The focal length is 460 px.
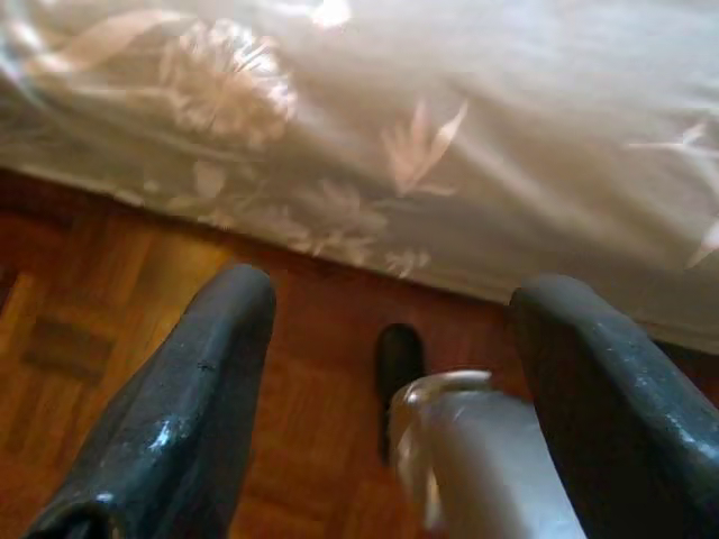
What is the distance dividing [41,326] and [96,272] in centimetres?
11.6

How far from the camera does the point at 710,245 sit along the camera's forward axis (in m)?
0.272

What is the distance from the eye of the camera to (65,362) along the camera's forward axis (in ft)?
2.236

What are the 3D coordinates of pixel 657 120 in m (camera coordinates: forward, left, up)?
(0.259, -0.175, 0.086)

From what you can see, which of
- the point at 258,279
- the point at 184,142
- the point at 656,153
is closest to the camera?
the point at 258,279

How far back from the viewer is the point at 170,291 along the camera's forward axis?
0.684 m

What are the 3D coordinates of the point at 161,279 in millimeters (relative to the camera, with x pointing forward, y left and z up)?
(686, 298, -18)

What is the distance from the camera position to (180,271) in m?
0.686

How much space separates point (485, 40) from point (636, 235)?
5.98 inches

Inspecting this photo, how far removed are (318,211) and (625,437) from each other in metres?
0.330

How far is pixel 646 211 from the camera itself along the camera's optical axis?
0.271 m

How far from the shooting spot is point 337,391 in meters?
0.665

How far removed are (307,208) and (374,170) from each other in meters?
0.100

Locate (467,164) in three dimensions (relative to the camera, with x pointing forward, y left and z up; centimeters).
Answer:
(28.0, -6.8, 6.4)

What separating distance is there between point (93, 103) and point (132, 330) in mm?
458

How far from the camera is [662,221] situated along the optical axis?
27.2 cm

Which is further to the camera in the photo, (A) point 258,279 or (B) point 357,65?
(B) point 357,65

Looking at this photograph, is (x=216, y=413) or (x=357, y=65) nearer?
(x=216, y=413)

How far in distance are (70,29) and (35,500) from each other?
0.687 meters

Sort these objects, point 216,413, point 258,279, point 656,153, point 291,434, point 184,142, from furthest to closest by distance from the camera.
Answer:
point 291,434 → point 184,142 → point 656,153 → point 258,279 → point 216,413

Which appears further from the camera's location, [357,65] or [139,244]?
[139,244]

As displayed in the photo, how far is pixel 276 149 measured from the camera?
11.88 inches

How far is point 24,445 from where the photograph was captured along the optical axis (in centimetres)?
67.0
